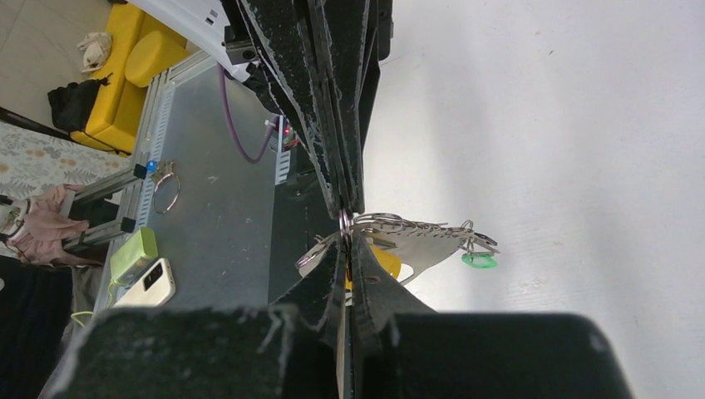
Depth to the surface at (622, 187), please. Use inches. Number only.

13.2

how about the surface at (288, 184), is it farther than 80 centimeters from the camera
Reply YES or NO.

NO

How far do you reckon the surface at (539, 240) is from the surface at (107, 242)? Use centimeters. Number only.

84.0

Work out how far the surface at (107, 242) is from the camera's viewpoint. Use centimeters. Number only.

77.9

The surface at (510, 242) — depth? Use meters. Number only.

0.367

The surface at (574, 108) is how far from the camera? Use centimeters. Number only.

38.0

